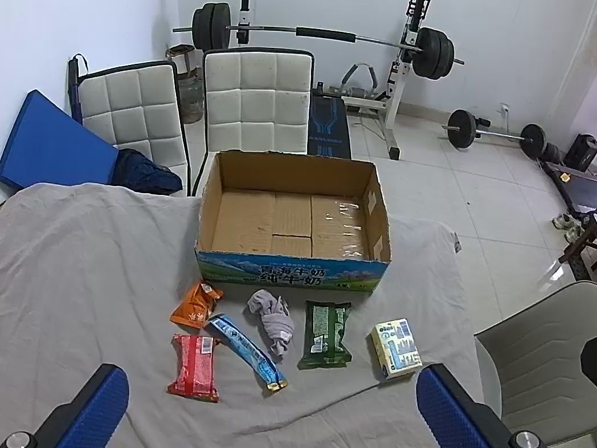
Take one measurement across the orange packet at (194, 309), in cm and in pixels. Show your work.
Physical span: about 8.3 cm
Edges: (184, 327), (209, 284)
Span in pixels = sqrt((209 - 184)^2 + (327 - 284)^2) = 50 px
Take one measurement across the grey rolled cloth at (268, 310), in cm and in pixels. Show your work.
Physical span: about 10.6 cm
Edges: (257, 290), (288, 348)
Span in pixels = sqrt((288 - 257)^2 + (348 - 290)^2) = 66 px
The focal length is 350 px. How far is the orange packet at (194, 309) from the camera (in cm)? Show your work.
Distance from the camera = focal length * physical span / span in pixels = 350 * 8.3 / 50 = 58.1 cm
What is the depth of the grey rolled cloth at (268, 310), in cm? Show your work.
Distance from the camera = focal length * physical span / span in pixels = 350 * 10.6 / 66 = 56.2 cm
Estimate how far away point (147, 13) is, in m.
1.355
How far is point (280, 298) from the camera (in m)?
0.578
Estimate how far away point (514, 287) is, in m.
1.491
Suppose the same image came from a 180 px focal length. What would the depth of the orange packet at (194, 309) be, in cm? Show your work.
Distance from the camera = focal length * physical span / span in pixels = 180 * 8.3 / 50 = 29.9 cm
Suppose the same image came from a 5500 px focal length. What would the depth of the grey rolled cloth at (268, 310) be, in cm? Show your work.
Distance from the camera = focal length * physical span / span in pixels = 5500 * 10.6 / 66 = 883.3 cm
